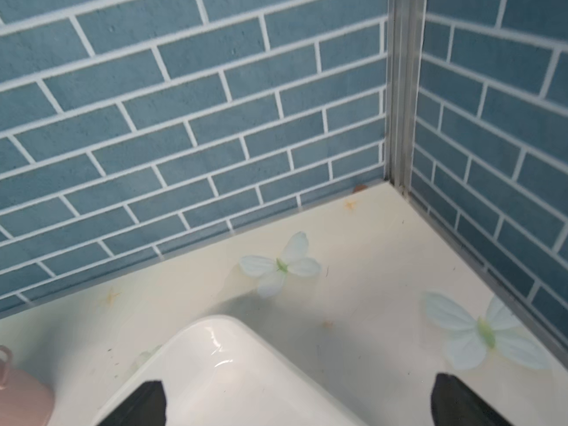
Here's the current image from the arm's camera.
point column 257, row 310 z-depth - 36.6 cm.
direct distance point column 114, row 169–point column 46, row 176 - 8.3 cm.
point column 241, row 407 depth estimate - 28.9 cm.
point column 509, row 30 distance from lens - 27.1 cm.
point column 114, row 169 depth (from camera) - 40.2 cm.
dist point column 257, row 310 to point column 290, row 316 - 4.4 cm.
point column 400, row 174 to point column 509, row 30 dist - 23.7 cm.
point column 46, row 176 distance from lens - 39.1 cm.
